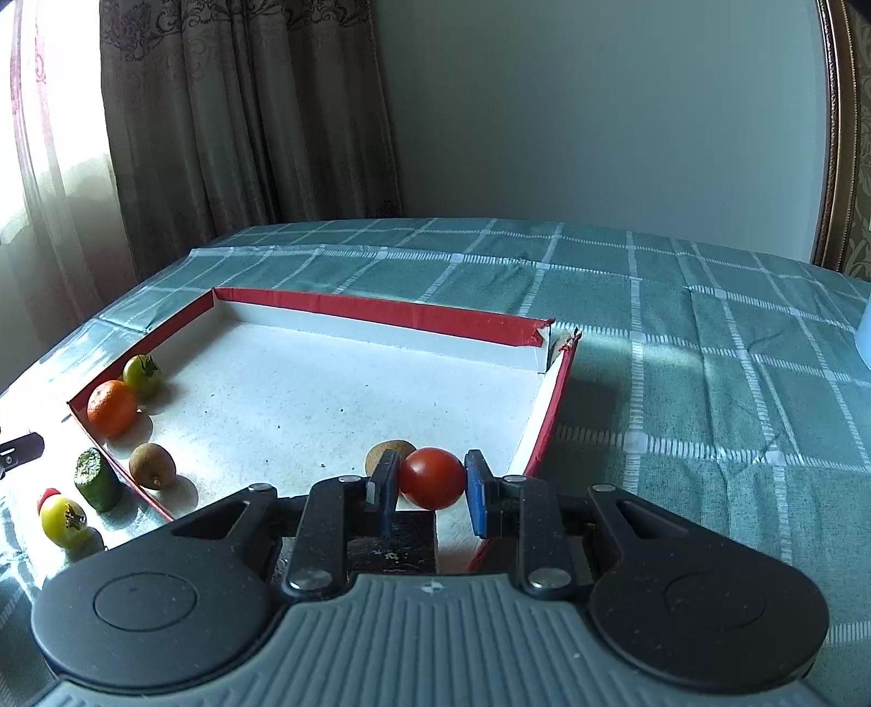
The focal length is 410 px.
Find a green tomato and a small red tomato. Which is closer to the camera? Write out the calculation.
Green tomato: at (143, 376), depth ≈ 25.9 cm
Small red tomato: at (430, 475), depth ≈ 12.0 cm
Depths: 12.0 < 25.9
Closer to the camera: small red tomato
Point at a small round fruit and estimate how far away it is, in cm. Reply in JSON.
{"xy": [152, 467], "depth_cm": 18.4}
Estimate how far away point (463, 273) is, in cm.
39.0
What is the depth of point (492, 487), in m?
0.10
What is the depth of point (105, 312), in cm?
46.0
